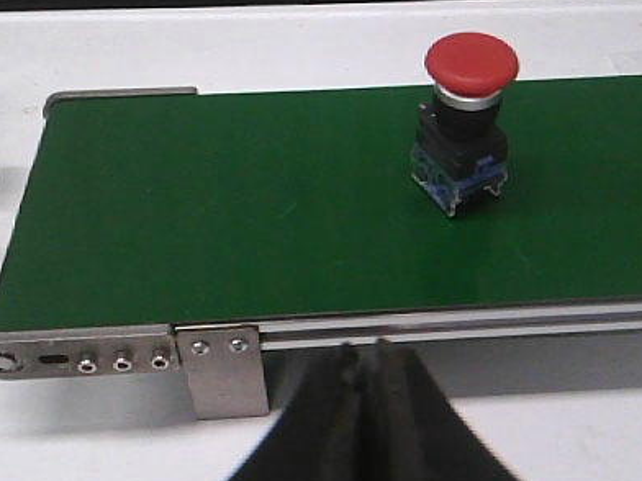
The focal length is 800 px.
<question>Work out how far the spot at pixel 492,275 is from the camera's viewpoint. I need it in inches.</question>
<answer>~13.3 inches.</answer>
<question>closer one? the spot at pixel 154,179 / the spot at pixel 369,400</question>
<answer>The spot at pixel 369,400.</answer>
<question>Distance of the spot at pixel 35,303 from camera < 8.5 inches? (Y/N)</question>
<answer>N.</answer>
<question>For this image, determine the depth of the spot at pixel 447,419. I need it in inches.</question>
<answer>~3.7 inches.</answer>
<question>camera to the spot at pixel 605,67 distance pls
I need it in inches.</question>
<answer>~21.5 inches.</answer>
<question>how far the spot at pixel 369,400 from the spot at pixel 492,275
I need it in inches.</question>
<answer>~9.4 inches.</answer>
